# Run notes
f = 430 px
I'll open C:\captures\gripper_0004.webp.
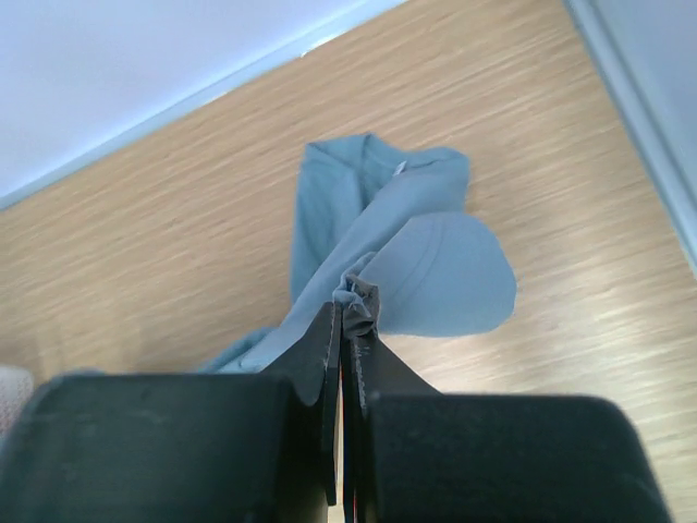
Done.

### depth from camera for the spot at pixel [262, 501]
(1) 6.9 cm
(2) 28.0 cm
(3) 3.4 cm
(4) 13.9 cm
3

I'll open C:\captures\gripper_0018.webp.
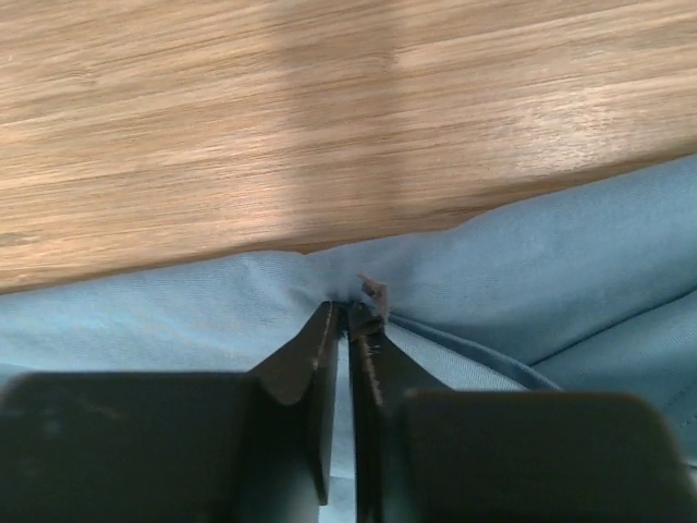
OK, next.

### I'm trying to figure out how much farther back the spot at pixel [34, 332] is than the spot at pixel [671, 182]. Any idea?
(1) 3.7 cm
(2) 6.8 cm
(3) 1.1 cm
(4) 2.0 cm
2

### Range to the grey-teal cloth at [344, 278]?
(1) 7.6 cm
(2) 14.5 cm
2

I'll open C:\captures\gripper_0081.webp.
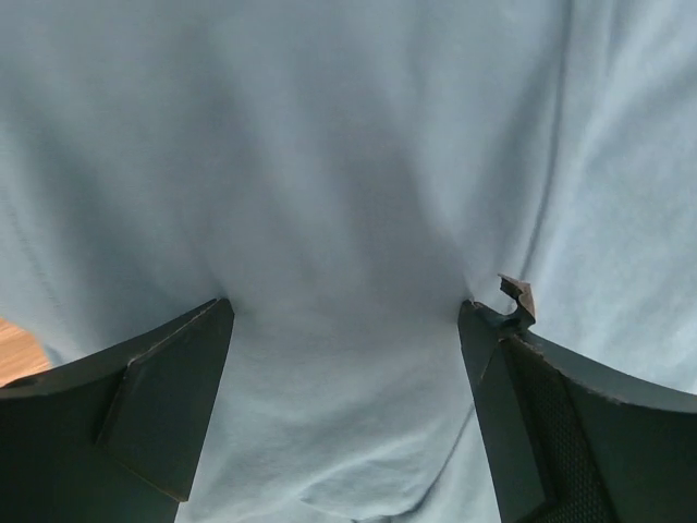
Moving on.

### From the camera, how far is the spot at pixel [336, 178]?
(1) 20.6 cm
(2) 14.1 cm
2

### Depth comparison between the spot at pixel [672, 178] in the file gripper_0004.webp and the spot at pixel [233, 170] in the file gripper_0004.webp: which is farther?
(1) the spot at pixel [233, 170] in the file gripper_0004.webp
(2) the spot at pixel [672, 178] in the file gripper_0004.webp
1

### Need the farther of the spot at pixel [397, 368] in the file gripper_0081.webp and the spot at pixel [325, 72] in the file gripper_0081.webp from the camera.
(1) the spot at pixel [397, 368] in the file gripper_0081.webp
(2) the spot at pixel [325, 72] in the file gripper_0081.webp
1

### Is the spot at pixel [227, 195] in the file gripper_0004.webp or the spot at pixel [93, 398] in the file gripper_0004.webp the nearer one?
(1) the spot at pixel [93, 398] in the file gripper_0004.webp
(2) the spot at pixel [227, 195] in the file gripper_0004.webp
1

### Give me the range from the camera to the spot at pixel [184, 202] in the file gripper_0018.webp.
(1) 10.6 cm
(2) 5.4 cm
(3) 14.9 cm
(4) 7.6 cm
3

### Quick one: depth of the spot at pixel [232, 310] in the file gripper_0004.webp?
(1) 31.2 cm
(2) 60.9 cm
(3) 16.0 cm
2

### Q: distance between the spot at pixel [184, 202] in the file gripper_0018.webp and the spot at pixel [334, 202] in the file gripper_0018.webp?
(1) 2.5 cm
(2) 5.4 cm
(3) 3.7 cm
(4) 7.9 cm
2

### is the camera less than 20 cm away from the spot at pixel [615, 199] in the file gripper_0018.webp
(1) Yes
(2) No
1

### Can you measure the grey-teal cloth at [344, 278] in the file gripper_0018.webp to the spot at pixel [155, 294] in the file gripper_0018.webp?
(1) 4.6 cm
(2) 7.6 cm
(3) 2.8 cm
2

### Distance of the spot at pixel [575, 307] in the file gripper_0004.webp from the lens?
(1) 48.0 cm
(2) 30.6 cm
1

